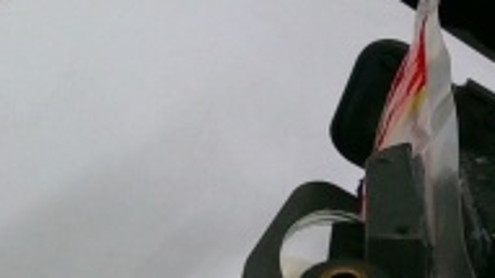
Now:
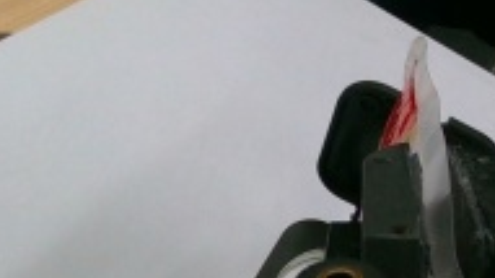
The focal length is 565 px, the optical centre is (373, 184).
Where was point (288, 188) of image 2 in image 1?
[293, 159]
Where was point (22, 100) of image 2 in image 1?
[28, 56]
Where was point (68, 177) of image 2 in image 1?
[73, 135]
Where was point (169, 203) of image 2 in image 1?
[174, 167]
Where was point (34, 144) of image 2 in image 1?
[40, 100]
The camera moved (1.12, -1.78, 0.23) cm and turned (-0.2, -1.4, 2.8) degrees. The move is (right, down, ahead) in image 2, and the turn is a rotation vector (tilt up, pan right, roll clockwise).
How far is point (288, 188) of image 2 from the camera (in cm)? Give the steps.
In image 1: (293, 159)
Lens distortion: small
With the camera's turn undone = (293, 159) rotated by (0.2, 1.4, -2.8) degrees = (306, 161)
Shift in y = 161 - 188 = -27 px
Pixels from centre = 161 - 184 = -23 px
Depth = (focal length * move down - pixels from centre * move ahead) / shift = (565 * (-1.78) - (-23) * 0.23) / (-27) = (-1005.7 - (-5.29)) / (-27) = -1000.41 / (-27) = 37.1 cm
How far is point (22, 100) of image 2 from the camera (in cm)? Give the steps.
In image 1: (28, 56)
Lens distortion: small
With the camera's turn undone = (28, 56) rotated by (0.2, 1.4, -2.8) degrees = (41, 72)
Shift in y = 72 - 100 = -28 px
Pixels from centre = 72 - 184 = -112 px
Depth = (focal length * move down - pixels from centre * move ahead) / shift = (565 * (-1.78) - (-112) * 0.23) / (-28) = (-1005.7 - (-25.76)) / (-28) = -979.94 / (-28) = 35.0 cm
